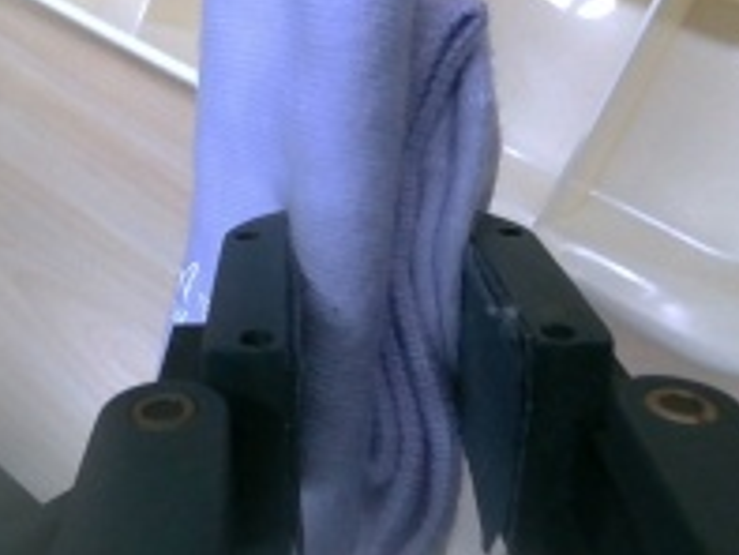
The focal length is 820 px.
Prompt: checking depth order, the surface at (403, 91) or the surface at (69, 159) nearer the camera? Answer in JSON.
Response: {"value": "surface at (403, 91)"}

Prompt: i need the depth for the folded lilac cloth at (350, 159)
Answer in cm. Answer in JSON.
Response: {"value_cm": 8.8}

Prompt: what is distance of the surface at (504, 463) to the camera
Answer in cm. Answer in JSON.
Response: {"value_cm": 8.3}

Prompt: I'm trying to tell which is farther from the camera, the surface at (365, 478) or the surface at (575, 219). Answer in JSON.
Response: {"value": "surface at (575, 219)"}

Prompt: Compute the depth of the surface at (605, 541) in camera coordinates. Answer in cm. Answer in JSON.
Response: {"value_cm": 7.7}

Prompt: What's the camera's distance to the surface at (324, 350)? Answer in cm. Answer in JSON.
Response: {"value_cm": 9.2}

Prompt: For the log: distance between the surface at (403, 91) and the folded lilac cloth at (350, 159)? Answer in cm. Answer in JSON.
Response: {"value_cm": 1.0}

